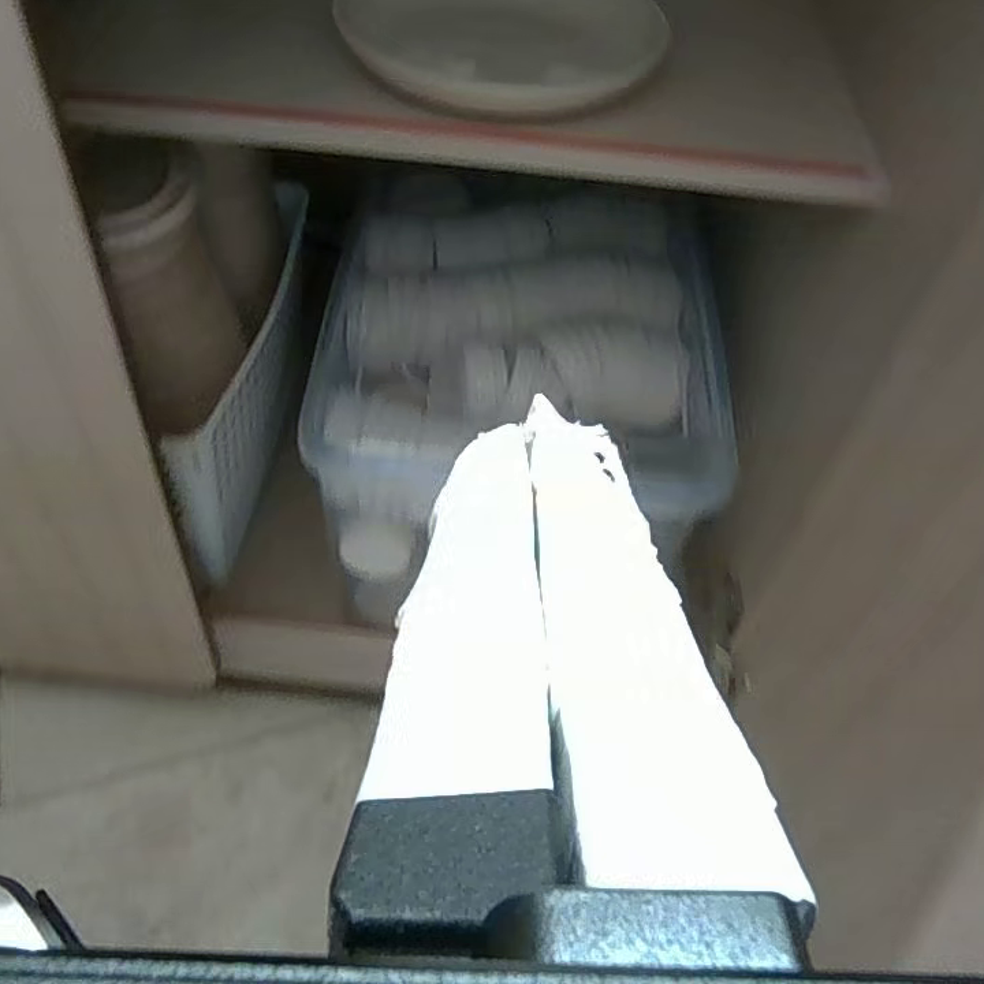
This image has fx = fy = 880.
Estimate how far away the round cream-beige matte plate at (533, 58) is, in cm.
51.8
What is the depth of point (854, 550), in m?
0.478
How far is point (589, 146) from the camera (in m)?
0.479
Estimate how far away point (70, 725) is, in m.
0.767
